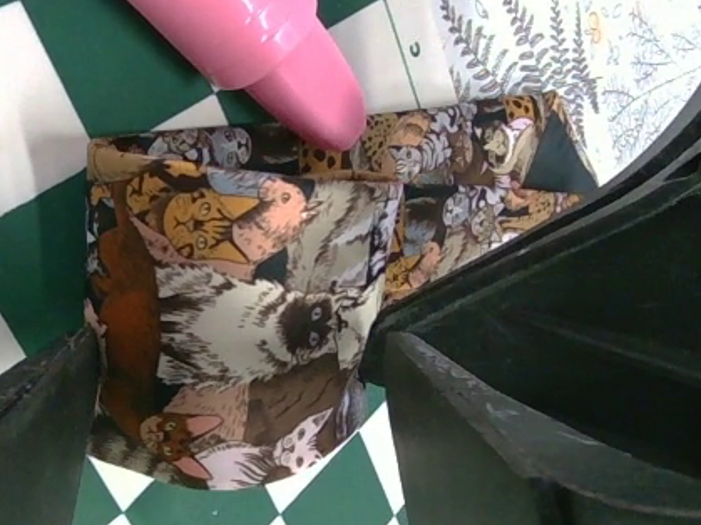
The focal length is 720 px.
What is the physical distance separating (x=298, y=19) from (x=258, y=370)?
0.078 m

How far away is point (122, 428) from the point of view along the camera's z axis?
13.2 centimetres

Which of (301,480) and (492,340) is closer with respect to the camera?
(492,340)

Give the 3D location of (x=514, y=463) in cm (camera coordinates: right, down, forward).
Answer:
(1.8, 2.2, 8.4)

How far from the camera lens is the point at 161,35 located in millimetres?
165

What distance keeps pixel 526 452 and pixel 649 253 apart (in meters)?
0.079

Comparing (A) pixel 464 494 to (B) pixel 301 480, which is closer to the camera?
(A) pixel 464 494

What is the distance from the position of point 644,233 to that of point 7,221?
0.129 m

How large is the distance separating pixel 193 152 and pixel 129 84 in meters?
0.021

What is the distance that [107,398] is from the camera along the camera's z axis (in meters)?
0.134

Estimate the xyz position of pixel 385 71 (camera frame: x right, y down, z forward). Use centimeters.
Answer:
(1.0, -5.9, 22.5)

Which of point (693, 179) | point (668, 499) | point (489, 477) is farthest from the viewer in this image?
point (693, 179)

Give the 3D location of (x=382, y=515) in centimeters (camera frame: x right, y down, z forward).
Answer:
(0.9, 8.1, 23.5)

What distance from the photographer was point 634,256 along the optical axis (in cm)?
15.3

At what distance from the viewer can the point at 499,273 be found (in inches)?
6.27

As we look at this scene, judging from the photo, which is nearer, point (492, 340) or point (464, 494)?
point (464, 494)

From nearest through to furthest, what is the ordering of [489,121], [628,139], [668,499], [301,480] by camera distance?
[668,499] < [301,480] < [489,121] < [628,139]

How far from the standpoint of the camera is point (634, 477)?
3.16 inches

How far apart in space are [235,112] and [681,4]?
0.306m

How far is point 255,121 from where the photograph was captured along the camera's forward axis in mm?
188

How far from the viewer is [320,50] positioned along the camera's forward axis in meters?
0.168

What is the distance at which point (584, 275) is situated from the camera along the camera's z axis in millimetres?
156
